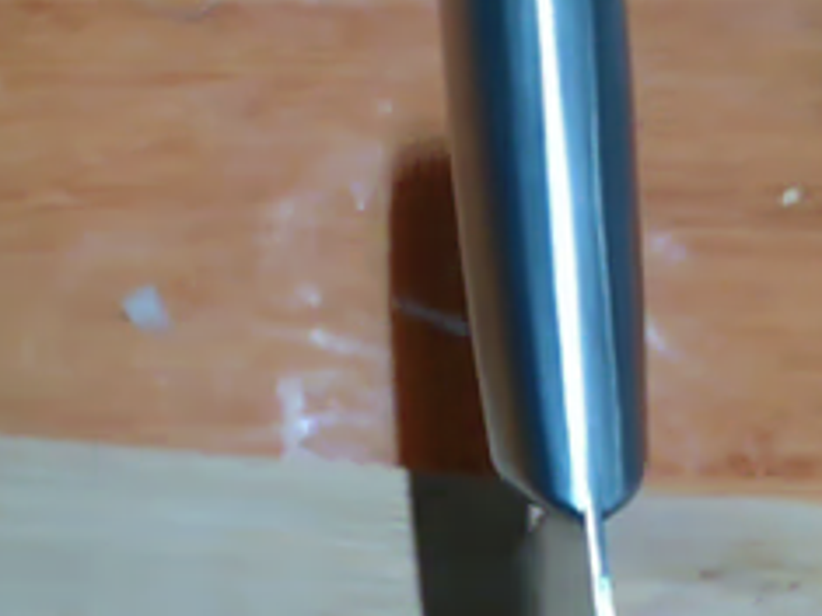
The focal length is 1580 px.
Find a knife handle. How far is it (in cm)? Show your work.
Location: (578, 187)
Edges: (459, 198), (634, 186)
Apparent size = sqrt((634 - 459)**2 + (198 - 186)**2) = 175 px
Physical size ~ 2.0 cm
Depth = focal length * physical size / apparent size = 1580 * 2.0 / 175 = 18.1 cm
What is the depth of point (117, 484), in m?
0.30
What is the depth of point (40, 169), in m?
0.33
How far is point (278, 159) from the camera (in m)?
0.33
